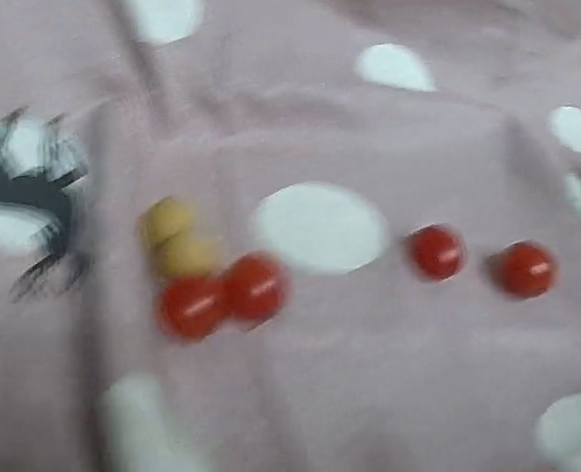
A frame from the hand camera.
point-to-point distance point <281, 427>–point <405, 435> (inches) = 2.0
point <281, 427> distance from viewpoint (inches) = 7.4
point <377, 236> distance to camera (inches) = 11.6
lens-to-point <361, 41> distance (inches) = 15.9
